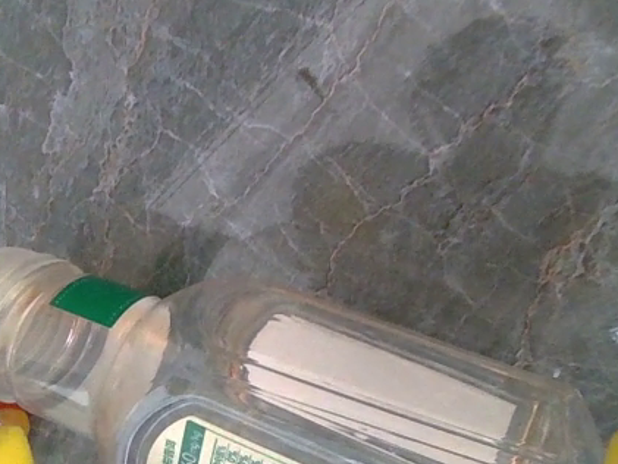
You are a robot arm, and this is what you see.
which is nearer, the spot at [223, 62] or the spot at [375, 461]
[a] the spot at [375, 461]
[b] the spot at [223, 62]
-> a
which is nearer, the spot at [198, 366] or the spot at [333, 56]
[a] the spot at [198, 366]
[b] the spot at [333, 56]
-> a
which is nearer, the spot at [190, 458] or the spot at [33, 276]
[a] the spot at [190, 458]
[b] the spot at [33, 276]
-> a
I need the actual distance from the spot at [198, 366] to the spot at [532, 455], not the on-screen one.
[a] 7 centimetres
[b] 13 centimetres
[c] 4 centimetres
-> a
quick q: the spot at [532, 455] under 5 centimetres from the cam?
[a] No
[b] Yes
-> a
